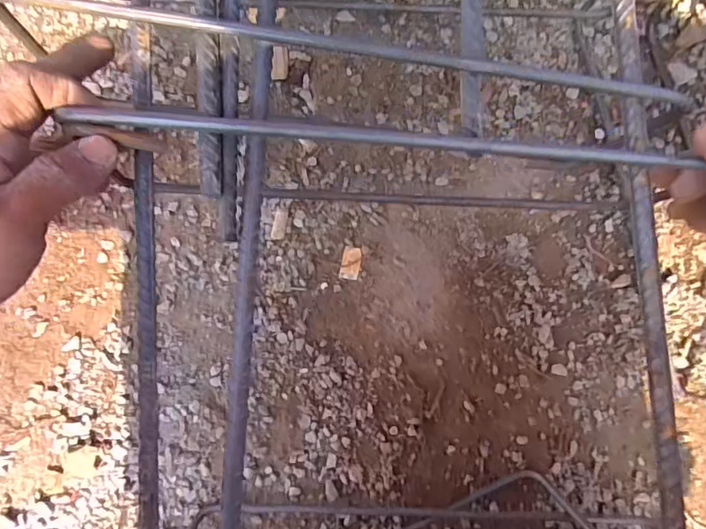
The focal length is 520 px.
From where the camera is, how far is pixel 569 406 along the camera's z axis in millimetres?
438

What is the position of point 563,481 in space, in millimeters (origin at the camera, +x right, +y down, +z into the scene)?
(172, 178, 425)

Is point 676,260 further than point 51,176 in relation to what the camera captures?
Yes

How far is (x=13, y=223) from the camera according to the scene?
0.670 feet

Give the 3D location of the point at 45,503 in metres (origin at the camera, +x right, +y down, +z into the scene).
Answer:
(-0.242, 0.188, 0.407)

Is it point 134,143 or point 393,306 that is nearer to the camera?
point 134,143

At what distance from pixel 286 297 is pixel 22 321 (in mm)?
218

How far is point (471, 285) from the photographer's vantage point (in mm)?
450

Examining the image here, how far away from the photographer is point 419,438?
16.81 inches

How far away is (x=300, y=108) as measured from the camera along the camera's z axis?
18.30 inches

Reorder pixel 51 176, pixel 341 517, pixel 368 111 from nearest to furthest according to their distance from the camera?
pixel 51 176 → pixel 341 517 → pixel 368 111

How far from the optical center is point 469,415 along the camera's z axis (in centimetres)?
43.2

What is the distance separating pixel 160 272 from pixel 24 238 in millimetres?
228

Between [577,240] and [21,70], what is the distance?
0.420 meters

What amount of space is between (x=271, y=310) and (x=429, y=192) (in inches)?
6.76

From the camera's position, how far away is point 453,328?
442 millimetres

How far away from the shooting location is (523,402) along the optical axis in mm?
438

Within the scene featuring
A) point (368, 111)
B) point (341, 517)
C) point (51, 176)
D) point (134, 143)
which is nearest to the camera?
point (51, 176)

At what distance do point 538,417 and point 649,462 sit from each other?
95mm

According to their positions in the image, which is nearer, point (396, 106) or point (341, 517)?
point (341, 517)

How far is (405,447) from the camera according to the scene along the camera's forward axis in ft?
1.401

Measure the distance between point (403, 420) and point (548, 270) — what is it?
0.597 ft

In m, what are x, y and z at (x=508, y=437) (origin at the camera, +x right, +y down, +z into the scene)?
(0.129, 0.144, 0.431)
